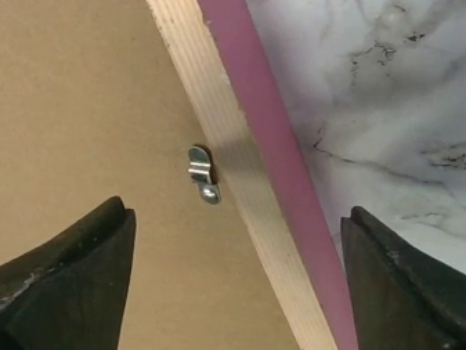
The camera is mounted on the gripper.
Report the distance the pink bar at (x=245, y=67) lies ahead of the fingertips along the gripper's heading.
Something like 29 mm.

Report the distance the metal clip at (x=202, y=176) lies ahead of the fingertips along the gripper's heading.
Something like 24 mm.

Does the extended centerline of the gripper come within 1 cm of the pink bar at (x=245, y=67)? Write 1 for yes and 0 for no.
0

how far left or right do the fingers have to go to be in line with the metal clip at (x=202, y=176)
Looks like 12 mm left.

